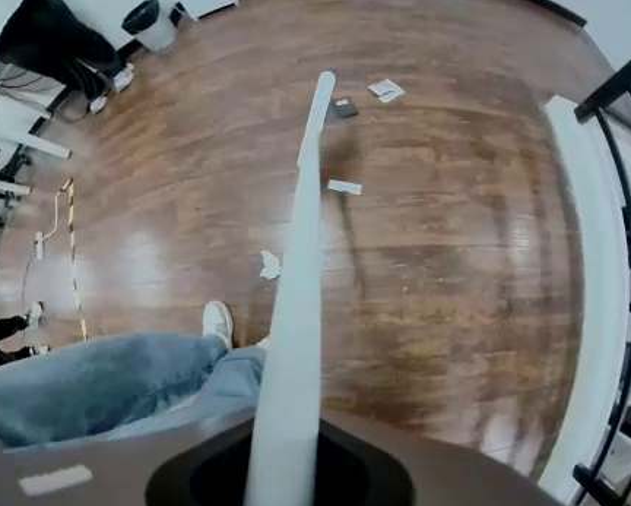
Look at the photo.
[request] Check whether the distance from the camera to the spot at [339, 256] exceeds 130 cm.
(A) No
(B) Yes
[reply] (A) No
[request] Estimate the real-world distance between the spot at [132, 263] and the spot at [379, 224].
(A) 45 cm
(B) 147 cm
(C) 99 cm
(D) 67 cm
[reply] (C) 99 cm
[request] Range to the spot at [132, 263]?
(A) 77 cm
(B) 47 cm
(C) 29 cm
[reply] (A) 77 cm
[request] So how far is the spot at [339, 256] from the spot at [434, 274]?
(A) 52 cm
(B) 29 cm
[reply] (B) 29 cm
